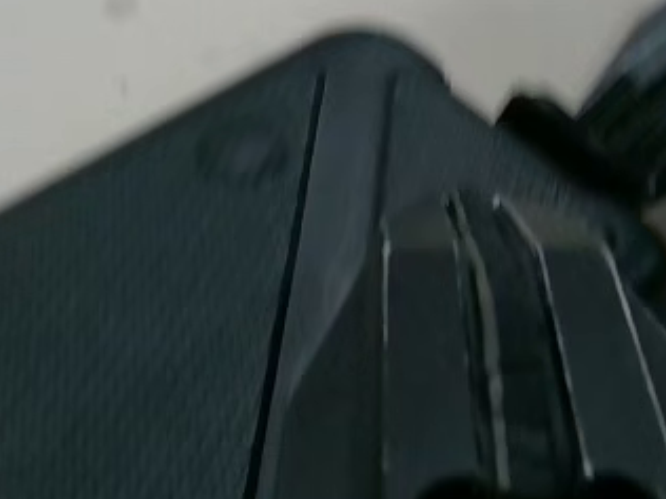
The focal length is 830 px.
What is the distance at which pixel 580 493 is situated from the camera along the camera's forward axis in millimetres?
54

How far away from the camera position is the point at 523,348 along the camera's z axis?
0.06m

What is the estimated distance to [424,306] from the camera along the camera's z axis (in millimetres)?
65

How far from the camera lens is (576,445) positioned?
0.06m

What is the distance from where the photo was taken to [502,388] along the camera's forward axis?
0.06m

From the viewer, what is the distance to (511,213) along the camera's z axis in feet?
0.26

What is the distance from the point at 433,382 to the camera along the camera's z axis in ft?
0.19

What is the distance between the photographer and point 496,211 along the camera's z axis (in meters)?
0.08

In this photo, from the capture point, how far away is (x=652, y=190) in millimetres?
151
